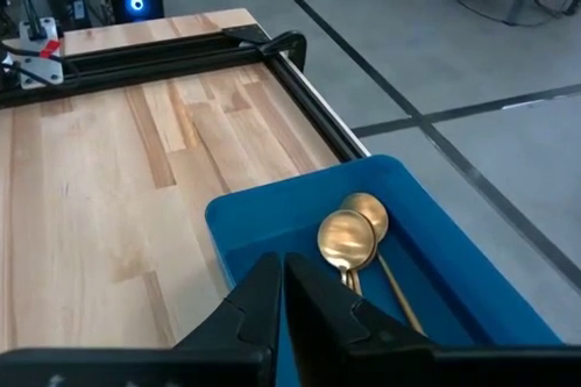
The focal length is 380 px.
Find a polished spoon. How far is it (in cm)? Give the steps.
Pixel: (346, 242)
Opposite edges: (334, 266), (358, 213)
Apparent size = √((358 - 334)² + (266 - 213)²) = 58 px
True size ≈ 5.2 cm
Distance from the camera = focal length · true size / apparent size = 380 · 5.2 / 58 = 34.1 cm
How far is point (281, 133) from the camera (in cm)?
46.2
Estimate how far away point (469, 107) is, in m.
1.911
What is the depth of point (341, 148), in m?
0.432
